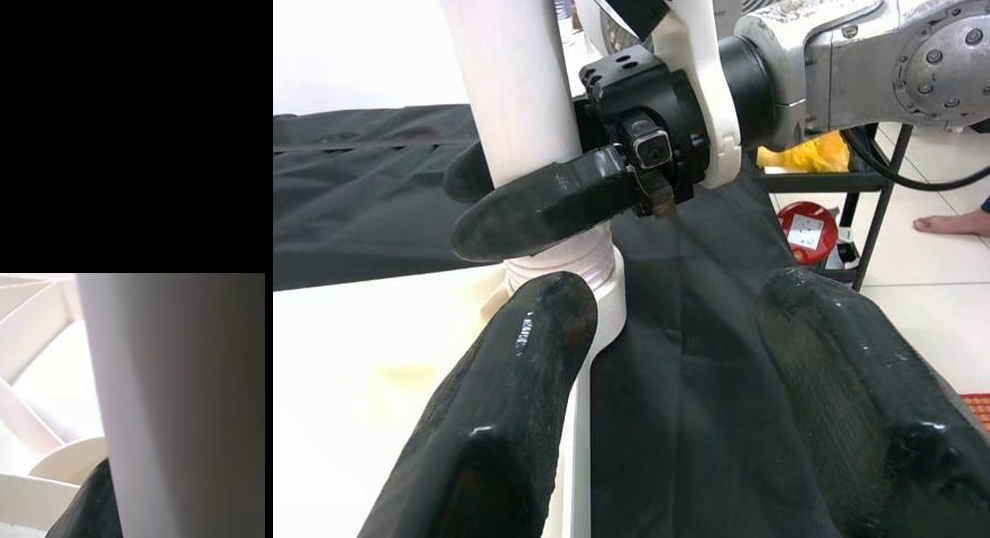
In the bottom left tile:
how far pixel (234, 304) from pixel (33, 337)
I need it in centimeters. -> Close to 25.4 centimeters.
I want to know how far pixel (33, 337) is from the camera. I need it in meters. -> Approximately 0.280 meters.
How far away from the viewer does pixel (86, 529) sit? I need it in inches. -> I'd say 2.6 inches.
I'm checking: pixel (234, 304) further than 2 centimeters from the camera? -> yep
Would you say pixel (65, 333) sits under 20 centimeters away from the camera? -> nope
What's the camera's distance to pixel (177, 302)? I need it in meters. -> That's 0.044 meters.
